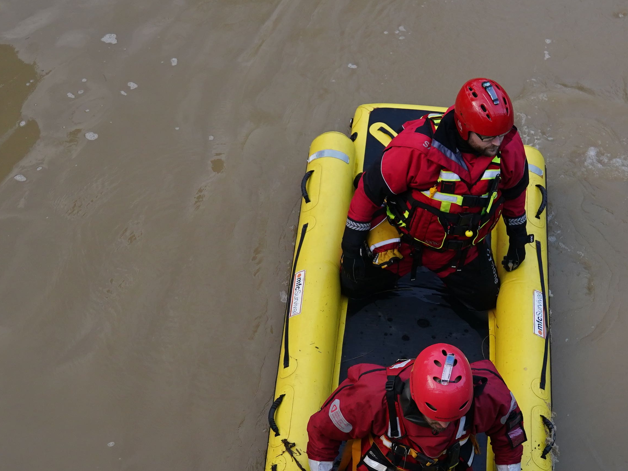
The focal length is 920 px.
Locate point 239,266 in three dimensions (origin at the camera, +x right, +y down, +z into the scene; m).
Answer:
(-0.39, 0.17, 5.02)

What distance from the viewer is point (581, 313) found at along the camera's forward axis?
4.72 metres

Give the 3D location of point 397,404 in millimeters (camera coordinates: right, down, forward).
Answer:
(303, 615, 3298)

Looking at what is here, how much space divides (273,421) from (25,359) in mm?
1452

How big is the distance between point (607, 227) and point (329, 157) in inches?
63.5

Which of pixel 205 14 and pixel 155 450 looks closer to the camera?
pixel 155 450

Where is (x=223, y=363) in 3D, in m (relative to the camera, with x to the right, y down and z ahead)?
(-0.44, 0.64, 4.66)

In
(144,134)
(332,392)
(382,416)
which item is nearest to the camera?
(382,416)

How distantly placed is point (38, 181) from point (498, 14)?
10.2ft

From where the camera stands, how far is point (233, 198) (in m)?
5.32

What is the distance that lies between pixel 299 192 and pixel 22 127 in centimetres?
171

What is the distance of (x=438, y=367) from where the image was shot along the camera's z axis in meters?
3.16

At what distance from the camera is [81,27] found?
20.4ft

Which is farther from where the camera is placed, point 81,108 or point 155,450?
point 81,108

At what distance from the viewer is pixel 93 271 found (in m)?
5.06

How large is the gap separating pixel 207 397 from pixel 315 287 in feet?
2.52

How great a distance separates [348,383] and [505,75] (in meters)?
3.04

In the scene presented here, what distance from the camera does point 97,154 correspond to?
558 centimetres

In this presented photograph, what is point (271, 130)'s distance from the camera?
566 cm

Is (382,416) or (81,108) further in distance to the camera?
(81,108)

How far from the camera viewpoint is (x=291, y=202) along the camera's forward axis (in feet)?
17.4

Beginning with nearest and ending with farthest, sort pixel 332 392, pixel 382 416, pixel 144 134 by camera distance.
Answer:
pixel 382 416, pixel 332 392, pixel 144 134

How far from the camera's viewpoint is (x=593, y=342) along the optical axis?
4.60m
